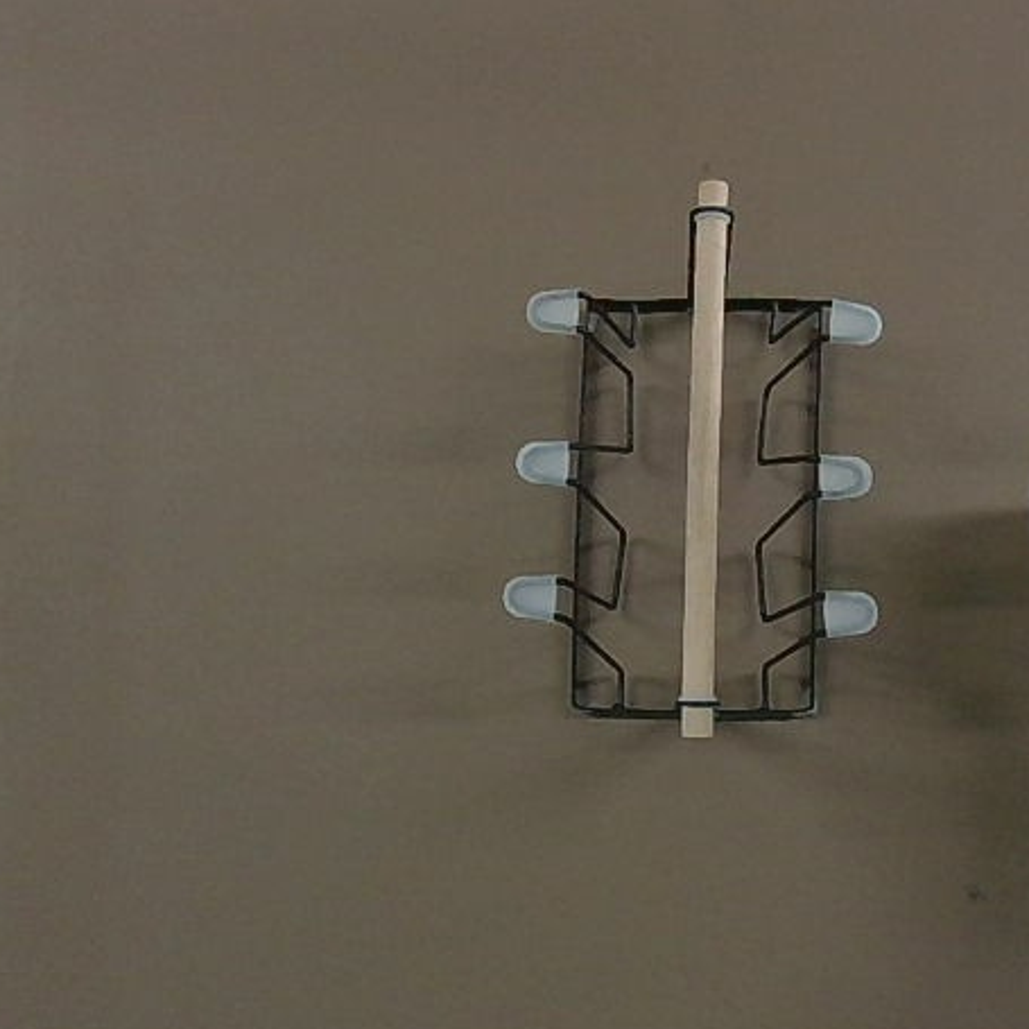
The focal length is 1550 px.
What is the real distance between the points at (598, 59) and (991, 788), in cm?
46.4
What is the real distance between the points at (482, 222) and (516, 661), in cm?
24.9
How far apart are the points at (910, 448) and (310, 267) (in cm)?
35.3
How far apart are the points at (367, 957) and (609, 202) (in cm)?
43.7
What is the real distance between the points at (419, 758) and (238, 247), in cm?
30.6
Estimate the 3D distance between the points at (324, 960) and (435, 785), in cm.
11.0
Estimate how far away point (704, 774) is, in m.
0.843
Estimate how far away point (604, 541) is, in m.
0.853
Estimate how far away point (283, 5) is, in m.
0.890
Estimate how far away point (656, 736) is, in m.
0.845
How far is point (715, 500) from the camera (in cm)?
67.8
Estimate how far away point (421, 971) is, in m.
0.829
